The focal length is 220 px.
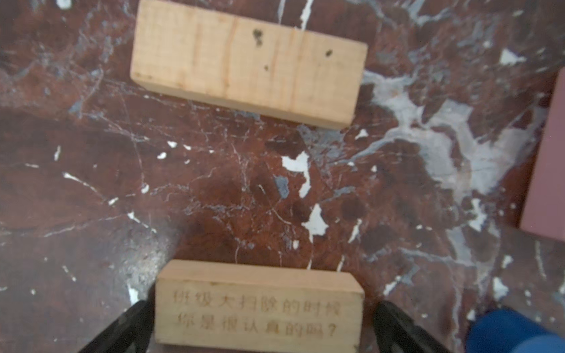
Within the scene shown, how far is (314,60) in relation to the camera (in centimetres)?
7.6

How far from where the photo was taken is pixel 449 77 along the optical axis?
3.76 inches

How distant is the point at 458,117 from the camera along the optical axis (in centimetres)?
9.7

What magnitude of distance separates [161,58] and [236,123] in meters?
0.032

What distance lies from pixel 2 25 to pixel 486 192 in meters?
0.201

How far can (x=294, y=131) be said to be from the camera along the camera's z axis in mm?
92

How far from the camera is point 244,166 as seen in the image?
91 mm

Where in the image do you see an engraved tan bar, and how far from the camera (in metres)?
(259, 308), 0.080 metres

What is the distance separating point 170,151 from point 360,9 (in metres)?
0.090

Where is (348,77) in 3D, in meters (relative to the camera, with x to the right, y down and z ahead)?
(0.021, -0.030, 0.077)

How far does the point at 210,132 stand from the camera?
8.8 cm

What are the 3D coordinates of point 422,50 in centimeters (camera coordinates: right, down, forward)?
(5.3, -4.5, 9.4)

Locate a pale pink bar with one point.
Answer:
[562, 155]

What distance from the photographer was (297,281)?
3.35 inches

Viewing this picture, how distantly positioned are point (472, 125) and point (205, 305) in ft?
0.399

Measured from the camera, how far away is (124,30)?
8.3 centimetres

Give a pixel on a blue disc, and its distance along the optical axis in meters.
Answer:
(524, 345), 0.089 meters
